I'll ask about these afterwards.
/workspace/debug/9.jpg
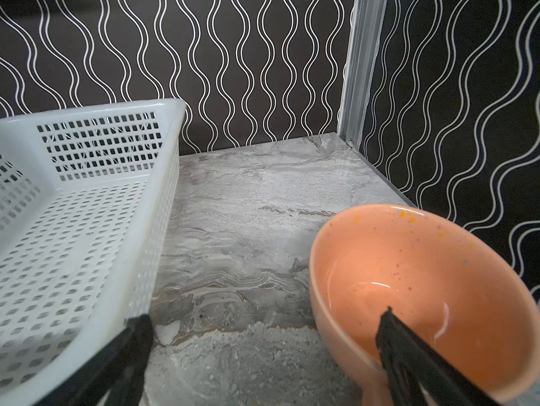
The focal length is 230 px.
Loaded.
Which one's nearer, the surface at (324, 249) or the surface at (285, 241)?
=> the surface at (324, 249)
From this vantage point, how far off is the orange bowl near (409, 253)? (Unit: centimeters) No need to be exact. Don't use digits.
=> eighteen centimetres
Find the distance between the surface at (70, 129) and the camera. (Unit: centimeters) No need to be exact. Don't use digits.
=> thirty centimetres
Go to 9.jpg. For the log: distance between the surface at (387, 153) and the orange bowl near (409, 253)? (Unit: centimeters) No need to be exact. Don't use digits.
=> twenty-nine centimetres
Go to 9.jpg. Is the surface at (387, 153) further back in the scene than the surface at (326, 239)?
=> yes
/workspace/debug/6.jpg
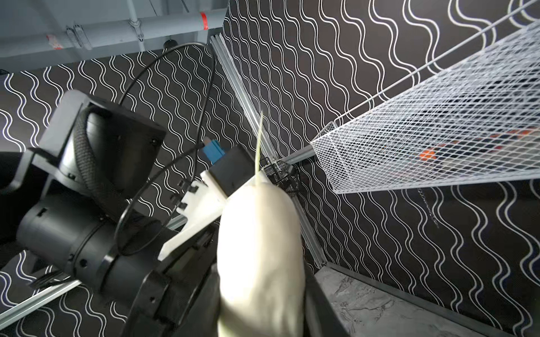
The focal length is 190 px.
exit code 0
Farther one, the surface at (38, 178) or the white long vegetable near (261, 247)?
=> the surface at (38, 178)
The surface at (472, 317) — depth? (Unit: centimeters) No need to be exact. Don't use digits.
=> thirty-six centimetres
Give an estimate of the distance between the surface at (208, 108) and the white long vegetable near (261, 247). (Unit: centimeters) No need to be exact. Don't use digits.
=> seventy-two centimetres
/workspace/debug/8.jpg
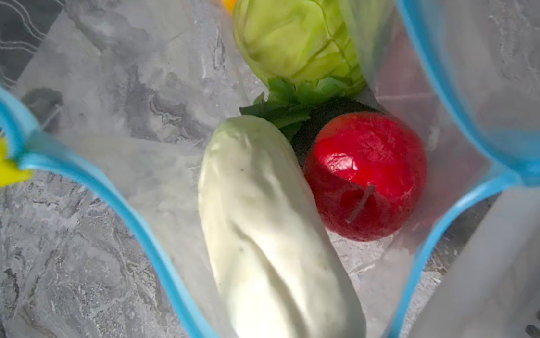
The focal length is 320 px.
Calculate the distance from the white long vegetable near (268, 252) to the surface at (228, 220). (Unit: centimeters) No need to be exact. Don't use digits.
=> two centimetres
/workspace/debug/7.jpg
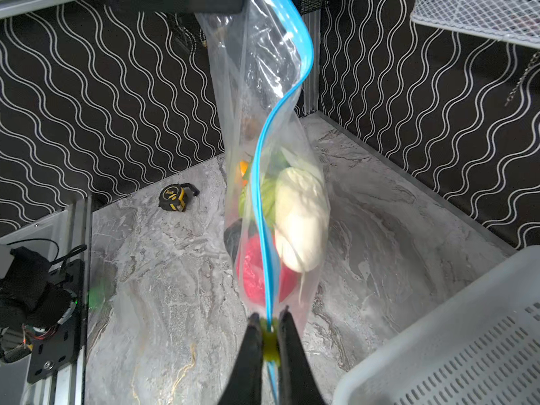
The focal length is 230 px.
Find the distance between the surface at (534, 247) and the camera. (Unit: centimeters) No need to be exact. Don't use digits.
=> twenty-nine centimetres
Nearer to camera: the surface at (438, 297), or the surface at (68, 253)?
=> the surface at (438, 297)
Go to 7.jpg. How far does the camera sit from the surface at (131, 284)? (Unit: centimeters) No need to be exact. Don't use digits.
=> forty-five centimetres
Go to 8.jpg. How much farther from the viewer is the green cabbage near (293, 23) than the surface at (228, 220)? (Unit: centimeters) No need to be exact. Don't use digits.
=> six centimetres
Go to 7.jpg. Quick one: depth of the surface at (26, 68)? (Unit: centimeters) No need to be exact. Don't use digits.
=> forty-two centimetres
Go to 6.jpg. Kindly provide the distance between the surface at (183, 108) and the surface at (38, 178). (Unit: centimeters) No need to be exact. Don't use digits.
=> fifty-nine centimetres
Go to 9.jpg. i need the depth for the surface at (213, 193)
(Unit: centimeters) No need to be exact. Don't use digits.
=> thirty-three centimetres
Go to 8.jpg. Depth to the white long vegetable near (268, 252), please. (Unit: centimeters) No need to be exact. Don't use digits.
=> eleven centimetres
